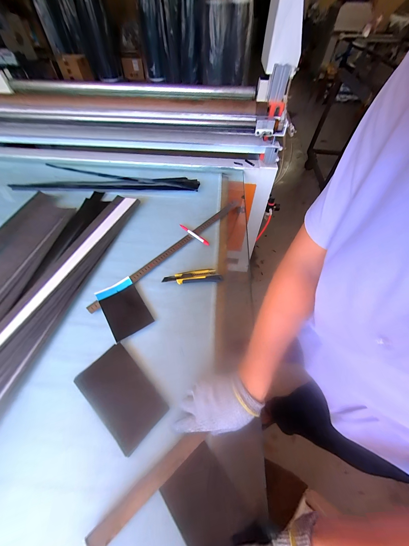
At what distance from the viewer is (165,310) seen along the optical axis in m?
0.519

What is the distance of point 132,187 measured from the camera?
0.856 metres

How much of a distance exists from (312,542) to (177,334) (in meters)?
0.358

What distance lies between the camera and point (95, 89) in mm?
1379

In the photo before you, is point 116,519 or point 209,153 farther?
point 209,153

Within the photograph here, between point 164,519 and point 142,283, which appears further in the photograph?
point 142,283

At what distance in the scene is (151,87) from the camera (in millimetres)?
1303

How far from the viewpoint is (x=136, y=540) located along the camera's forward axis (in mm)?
305

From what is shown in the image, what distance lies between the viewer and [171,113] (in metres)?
0.847

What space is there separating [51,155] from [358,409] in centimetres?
150.6

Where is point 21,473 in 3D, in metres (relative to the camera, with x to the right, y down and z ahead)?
(-0.318, 0.347, 0.351)

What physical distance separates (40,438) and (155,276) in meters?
0.398

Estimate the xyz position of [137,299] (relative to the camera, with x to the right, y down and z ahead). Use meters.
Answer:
(-0.178, 0.070, 0.539)

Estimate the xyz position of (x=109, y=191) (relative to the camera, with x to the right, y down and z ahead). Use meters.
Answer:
(-0.401, -0.344, 0.854)

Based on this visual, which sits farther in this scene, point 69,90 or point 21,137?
point 69,90

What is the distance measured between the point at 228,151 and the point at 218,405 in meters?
1.010

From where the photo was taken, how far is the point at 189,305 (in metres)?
0.534

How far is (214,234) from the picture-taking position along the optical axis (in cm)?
70.5

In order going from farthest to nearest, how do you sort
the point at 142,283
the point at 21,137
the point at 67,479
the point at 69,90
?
the point at 69,90 > the point at 21,137 > the point at 142,283 > the point at 67,479

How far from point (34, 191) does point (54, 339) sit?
723mm

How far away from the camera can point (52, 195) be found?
85.4cm

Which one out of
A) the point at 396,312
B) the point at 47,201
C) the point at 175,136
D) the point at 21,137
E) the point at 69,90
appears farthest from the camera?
the point at 69,90

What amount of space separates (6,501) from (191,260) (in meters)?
0.581
